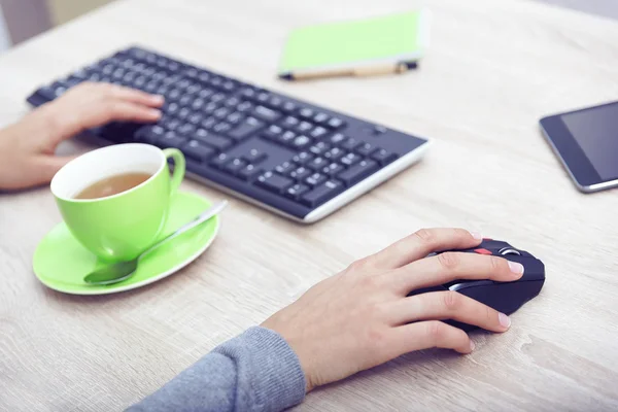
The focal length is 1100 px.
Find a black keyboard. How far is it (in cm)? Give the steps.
Location: (250, 134)
Edges: (40, 88), (389, 177)
Apparent size = √((389 − 40)² + (177 − 88)²) = 360 px
Physical size ≈ 31.6 cm
Depth = focal length × physical size ÷ apparent size = 1100 × 31.6 ÷ 360 = 96.6 cm
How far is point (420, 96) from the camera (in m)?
1.05
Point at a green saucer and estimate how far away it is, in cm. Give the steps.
Location: (152, 268)
Edges: (35, 274), (218, 227)
Apparent size = √((218 − 35)² + (274 − 227)²) = 189 px
Physical size ≈ 15.3 cm
Depth = focal length × physical size ÷ apparent size = 1100 × 15.3 ÷ 189 = 89.0 cm
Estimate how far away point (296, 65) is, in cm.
111.0
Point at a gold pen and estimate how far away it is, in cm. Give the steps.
Location: (352, 72)
Edges: (279, 76), (415, 66)
Apparent size = √((415 − 279)² + (76 − 66)²) = 136 px
Physical size ≈ 13.6 cm
Depth = focal length × physical size ÷ apparent size = 1100 × 13.6 ÷ 136 = 110.0 cm
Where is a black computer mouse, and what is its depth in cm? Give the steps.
Location: (495, 288)
Edges: (408, 295), (544, 267)
Apparent size = √((544 − 408)² + (295 − 267)²) = 139 px
Physical size ≈ 9.9 cm
Depth = focal length × physical size ÷ apparent size = 1100 × 9.9 ÷ 139 = 78.3 cm
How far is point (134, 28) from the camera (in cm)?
126.4
